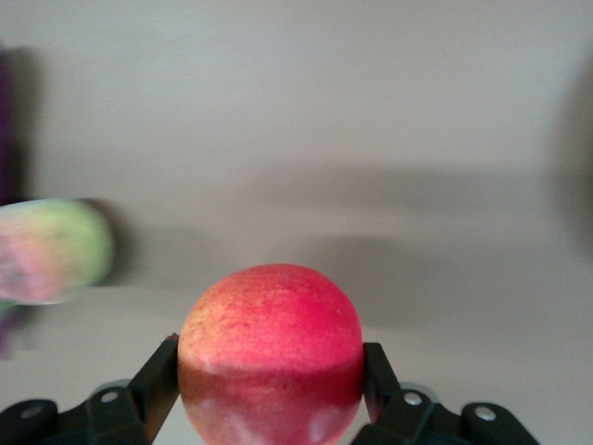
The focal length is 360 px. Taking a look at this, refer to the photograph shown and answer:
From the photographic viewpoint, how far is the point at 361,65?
24.4 centimetres

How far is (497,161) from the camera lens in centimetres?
25.9

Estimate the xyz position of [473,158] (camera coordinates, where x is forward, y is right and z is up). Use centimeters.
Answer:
(25.9, 12.7, 4.7)

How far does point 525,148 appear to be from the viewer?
0.838 feet

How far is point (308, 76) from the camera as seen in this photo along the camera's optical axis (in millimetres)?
247

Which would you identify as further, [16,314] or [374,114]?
[16,314]

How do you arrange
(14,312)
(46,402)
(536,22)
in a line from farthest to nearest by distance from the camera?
(14,312) → (536,22) → (46,402)

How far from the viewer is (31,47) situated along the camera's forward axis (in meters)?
0.249

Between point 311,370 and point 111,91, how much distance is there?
24.1 cm

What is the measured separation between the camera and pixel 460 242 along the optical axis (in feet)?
0.910

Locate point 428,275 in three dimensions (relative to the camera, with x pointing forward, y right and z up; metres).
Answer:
(0.286, 0.104, -0.042)

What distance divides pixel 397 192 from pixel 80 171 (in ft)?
0.794

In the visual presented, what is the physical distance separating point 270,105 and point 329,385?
19.4 cm

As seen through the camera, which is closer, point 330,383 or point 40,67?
point 330,383

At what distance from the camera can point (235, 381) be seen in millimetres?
118

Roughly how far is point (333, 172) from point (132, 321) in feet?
0.699

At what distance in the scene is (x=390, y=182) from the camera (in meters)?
0.266
